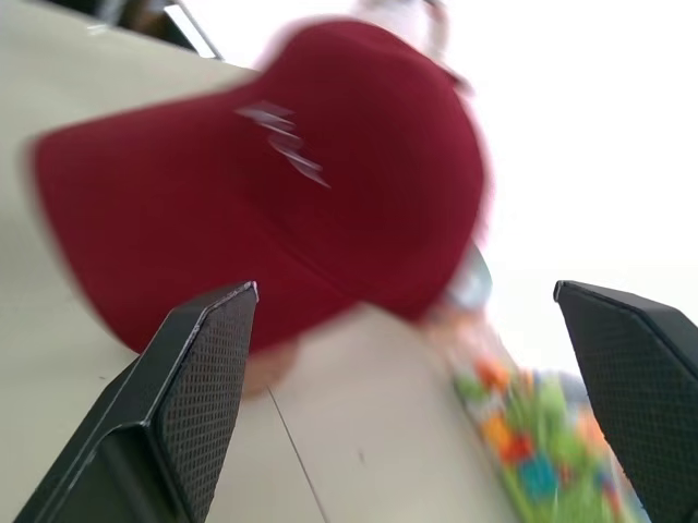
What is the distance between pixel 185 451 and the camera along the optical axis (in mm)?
64

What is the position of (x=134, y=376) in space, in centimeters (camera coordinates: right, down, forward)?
(-3.1, 1.7, 6.4)

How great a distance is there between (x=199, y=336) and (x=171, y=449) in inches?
0.69

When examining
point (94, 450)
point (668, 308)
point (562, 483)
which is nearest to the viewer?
point (94, 450)

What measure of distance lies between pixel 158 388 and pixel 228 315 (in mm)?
25

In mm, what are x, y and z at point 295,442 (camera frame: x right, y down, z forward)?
(-35, 132, 317)

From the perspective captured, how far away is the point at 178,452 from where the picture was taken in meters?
0.062

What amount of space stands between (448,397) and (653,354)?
40.1 cm

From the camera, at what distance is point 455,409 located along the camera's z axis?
17.37 inches

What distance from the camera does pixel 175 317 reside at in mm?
76

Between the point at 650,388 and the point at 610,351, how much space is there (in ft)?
0.040

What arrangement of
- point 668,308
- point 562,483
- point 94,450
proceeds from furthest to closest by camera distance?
point 562,483, point 668,308, point 94,450

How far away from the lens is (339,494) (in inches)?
12.36

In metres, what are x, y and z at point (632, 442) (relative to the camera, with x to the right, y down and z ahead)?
(0.050, 0.031, 0.075)

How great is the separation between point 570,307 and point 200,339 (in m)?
0.080

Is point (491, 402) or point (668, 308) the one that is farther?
point (491, 402)

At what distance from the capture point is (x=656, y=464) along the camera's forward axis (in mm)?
69

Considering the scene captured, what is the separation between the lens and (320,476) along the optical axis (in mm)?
314

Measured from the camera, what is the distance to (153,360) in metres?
0.066

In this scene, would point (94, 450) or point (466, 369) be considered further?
point (466, 369)

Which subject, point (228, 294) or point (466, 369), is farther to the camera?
point (466, 369)

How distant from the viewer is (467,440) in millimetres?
421

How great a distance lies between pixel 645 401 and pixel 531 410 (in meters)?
0.409
